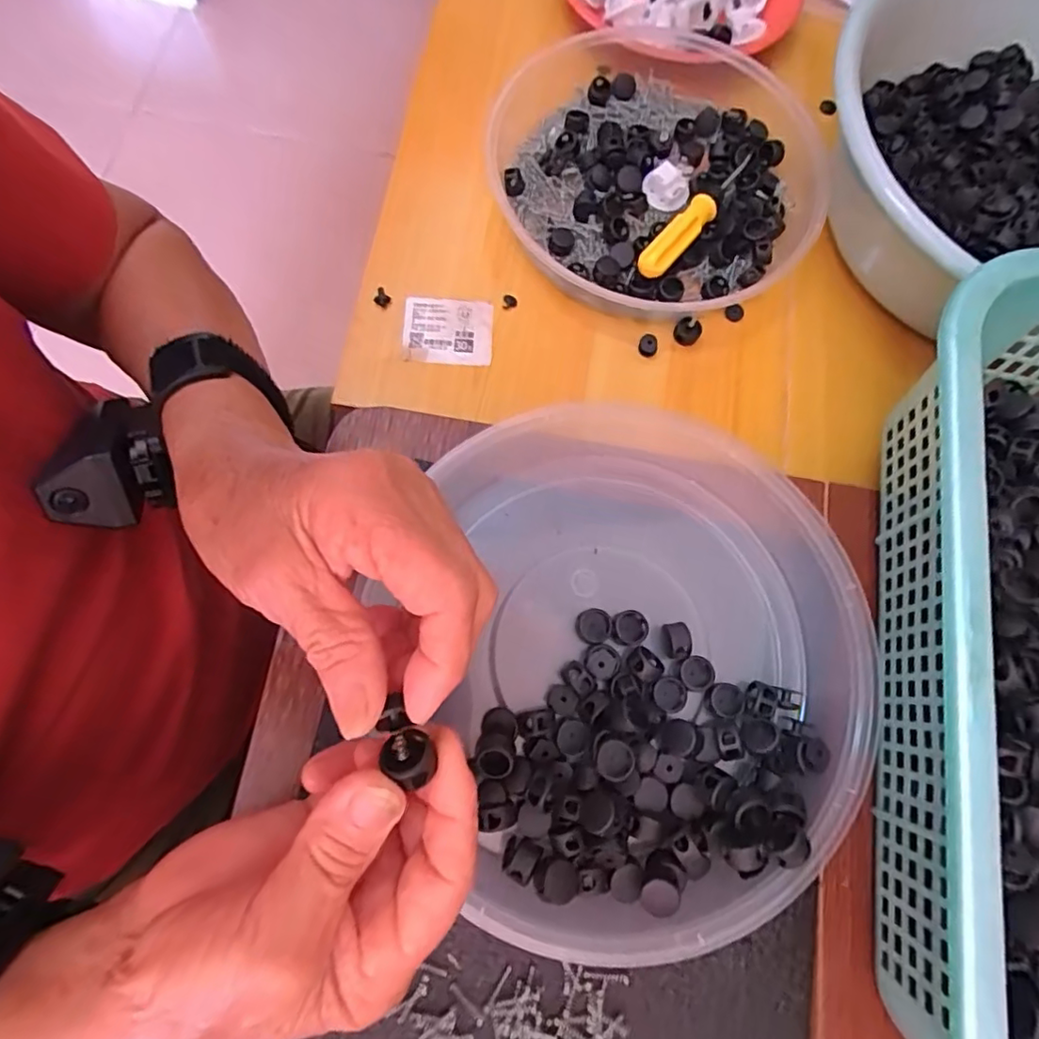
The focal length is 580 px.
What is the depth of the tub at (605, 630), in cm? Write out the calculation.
Edges: (644, 407), (644, 968)
True span ≈ 27.2 cm
Span in the image = 968 - 407 = 561 px
Depth = focal length × true span / span in the image = 580 × 27.2 / 561 = 28.1 cm
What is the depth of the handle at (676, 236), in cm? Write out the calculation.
Edges: (712, 198), (641, 276)
True span ≈ 7.1 cm
Span in the image = √((712 - 641)² + (276 - 198)²) = 105 px
Depth = focal length × true span / span in the image = 580 × 7.1 / 105 = 39.2 cm
